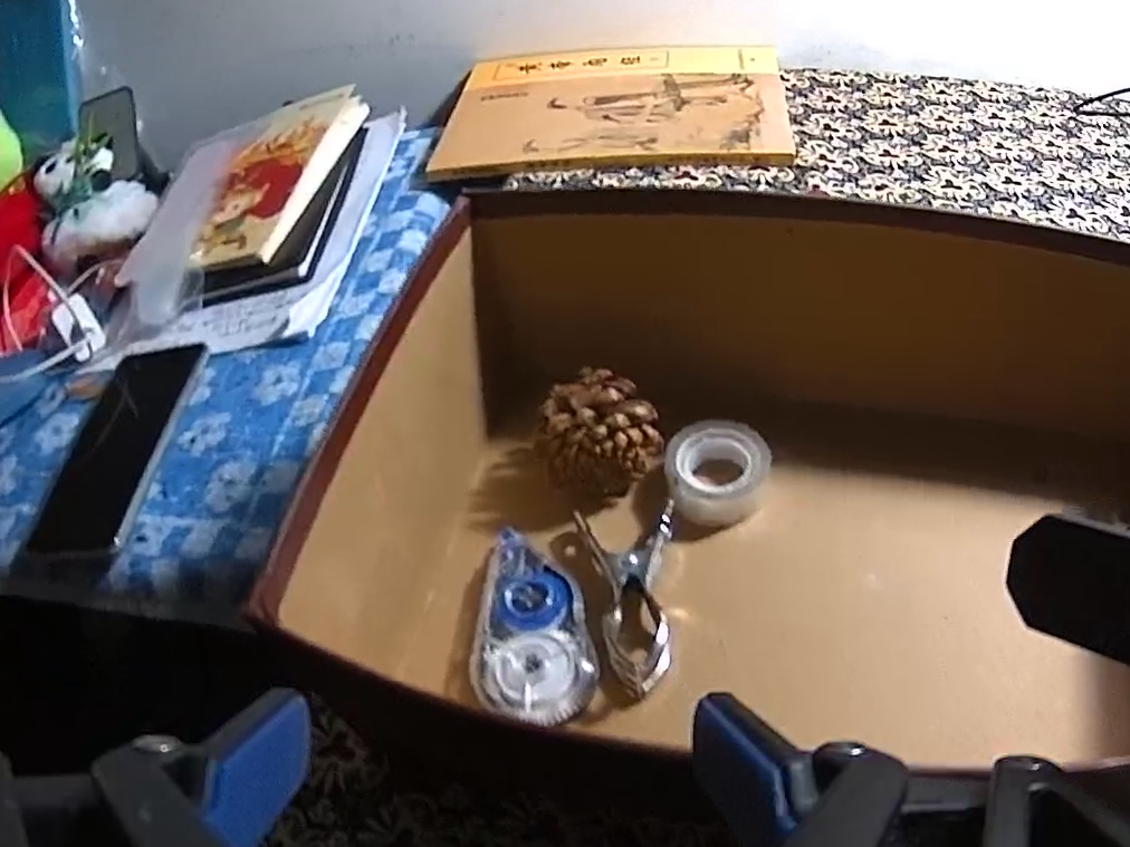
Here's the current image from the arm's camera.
Operator: Suppose a robot must pull the brown box at column 946, row 378, not push it, so it lines up with the image centre. Which side of the brown box at column 946, row 378 should the gripper hold, right or left?
Robot: left
Operator: Which border of the frame, right or left, lies nearest the brown box at column 946, row 378?
Robot: right
Operator: Viewed upside down, would the correction-tape dispenser at column 530, row 651 look lower in the photo than the pinecone at column 599, row 440?
Robot: no
